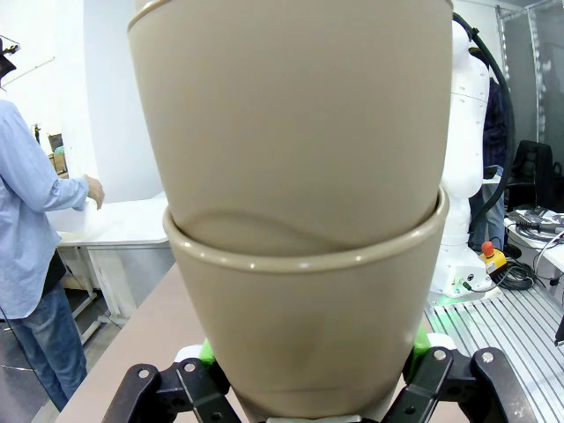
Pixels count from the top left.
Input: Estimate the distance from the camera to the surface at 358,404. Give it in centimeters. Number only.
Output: 9.2
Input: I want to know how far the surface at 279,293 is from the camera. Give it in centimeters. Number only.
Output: 6.9
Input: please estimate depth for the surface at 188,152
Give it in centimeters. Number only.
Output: 6.3
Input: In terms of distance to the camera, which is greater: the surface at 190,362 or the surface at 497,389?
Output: surface at 190,362
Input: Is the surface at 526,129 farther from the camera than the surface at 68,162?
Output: Yes
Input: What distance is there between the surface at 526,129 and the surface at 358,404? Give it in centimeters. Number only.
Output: 358.6
